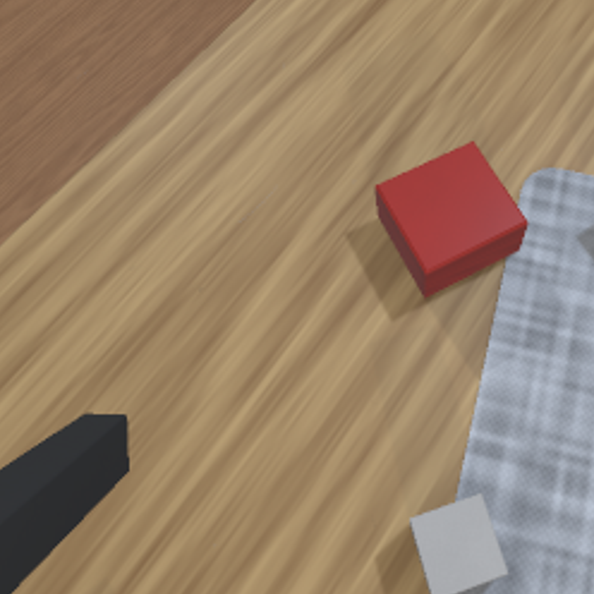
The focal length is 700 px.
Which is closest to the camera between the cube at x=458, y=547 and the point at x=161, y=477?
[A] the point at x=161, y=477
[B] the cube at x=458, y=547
[B]
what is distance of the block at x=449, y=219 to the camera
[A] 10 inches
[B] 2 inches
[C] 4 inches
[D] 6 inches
[A]
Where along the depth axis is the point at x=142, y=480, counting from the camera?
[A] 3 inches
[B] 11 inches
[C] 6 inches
[B]
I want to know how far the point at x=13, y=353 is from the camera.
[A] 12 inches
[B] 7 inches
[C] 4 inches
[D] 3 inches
[A]
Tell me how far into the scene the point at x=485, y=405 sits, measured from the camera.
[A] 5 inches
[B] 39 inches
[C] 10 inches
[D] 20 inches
[C]
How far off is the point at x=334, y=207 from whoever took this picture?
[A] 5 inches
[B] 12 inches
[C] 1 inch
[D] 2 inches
[B]
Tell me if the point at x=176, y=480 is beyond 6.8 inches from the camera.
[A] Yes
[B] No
[A]
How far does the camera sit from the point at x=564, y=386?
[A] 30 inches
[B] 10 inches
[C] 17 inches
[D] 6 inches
[B]
